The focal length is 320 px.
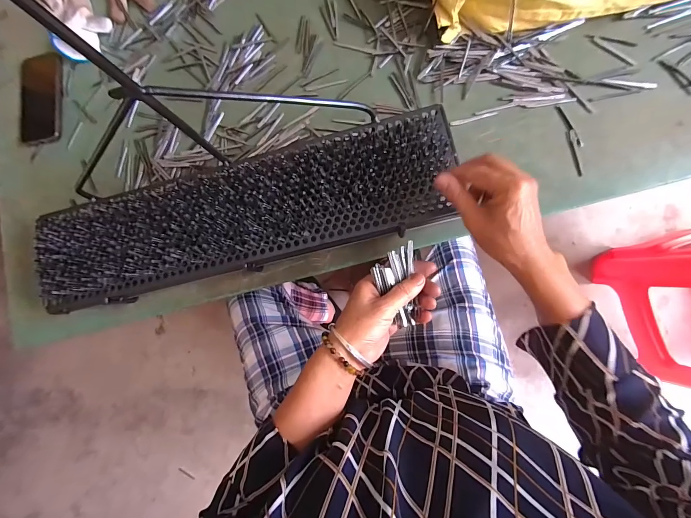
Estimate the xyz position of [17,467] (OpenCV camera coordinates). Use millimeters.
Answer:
(-1289, 818, 1247)

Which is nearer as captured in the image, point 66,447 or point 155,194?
point 155,194

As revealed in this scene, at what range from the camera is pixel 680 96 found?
433 mm

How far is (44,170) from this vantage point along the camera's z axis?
58.6 centimetres

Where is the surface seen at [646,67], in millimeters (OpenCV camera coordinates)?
(420, -267, 443)

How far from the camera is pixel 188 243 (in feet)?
1.389

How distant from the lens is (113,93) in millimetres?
288

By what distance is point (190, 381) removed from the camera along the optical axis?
45.47 inches

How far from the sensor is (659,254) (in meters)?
0.820

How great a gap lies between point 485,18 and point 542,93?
0.450ft

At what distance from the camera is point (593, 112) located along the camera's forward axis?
1.473ft

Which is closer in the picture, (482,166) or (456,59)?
(482,166)

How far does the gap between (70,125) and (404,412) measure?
2.310 feet

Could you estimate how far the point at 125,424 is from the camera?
1178 mm

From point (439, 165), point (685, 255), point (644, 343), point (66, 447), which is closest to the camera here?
point (439, 165)

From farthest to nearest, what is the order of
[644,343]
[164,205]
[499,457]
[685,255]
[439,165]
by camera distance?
[644,343] > [685,255] > [164,205] > [439,165] > [499,457]

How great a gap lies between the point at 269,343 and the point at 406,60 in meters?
0.507

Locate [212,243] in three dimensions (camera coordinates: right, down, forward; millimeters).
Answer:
(-175, -21, 418)

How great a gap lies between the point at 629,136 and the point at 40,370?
1.736 m

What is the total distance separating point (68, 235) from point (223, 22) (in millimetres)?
421

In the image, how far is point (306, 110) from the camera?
50.2cm

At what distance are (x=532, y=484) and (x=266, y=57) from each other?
0.633 m
